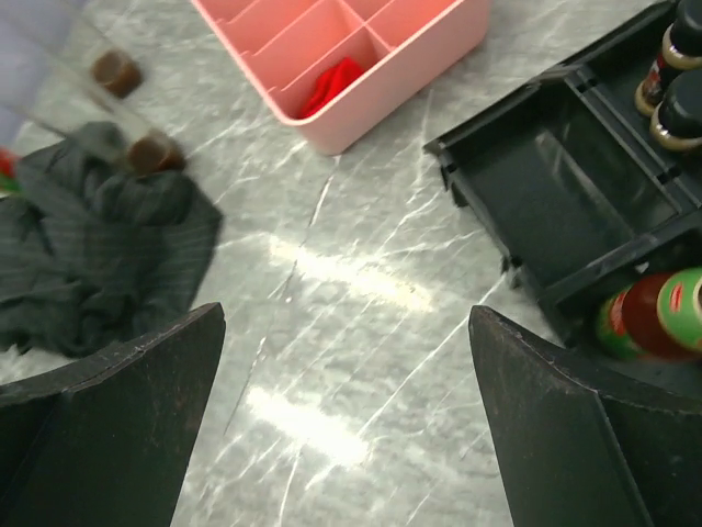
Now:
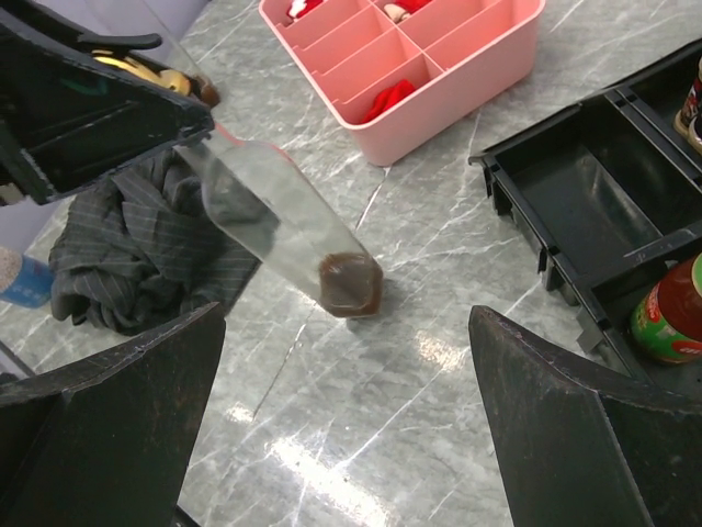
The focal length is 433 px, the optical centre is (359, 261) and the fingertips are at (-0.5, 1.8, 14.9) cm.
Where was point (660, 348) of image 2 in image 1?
[625, 360]
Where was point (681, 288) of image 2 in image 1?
[645, 308]
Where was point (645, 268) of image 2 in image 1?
[609, 276]
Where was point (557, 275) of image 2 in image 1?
[521, 285]
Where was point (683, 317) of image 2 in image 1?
[647, 337]
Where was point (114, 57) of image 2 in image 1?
out of view
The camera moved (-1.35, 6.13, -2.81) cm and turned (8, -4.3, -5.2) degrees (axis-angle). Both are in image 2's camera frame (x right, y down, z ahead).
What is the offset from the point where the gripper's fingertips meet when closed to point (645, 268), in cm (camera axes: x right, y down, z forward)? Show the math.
Same point in image 1: (609, 276)
Lens distortion: small
Corrected for the turn = (609, 276) rotated by (-8, 4.3, 5.2) degrees = (654, 365)
Shift in y = 365 - 268 = 97 px
Pixels from centre = 365 - 261 = 104 px
Depth = (focal length * move down - pixels from centre * move ahead) / shift = (433 * 6.13 - 104 * (-2.81)) / 97 = (2654.29 - (-292.24)) / 97 = 2946.53 / 97 = 30.4 cm
Right of the camera ≈ 20.4 cm
Down from the camera ≈ 0.5 cm
From the fingertips = (right, down, depth) - fingertips = (20.4, 0.5, 30.4) - (-0.5, 1.8, 14.9) = (20.9, -1.3, 15.5) cm
Between the fingers? no
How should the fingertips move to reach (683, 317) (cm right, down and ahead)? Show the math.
Same point in image 1: (647, 337)
Lens distortion: small
Corrected for the turn = (647, 337) rotated by (-8, 4.3, 5.2) degrees = (698, 438)
Shift in y = 438 - 317 = 121 px
Pixels from centre = 438 - 261 = 177 px
Depth = (focal length * move down - pixels from centre * move ahead) / shift = (433 * 6.13 - 177 * (-2.81)) / 121 = (2654.29 - (-497.37)) / 121 = 3151.66 / 121 = 26.0 cm
Right of the camera ≈ 19.8 cm
Down from the camera ≈ 3.4 cm
From the fingertips = (right, down, depth) - fingertips = (19.8, 3.4, 26.0) - (-0.5, 1.8, 14.9) = (20.3, 1.6, 11.1) cm
Between the fingers? no
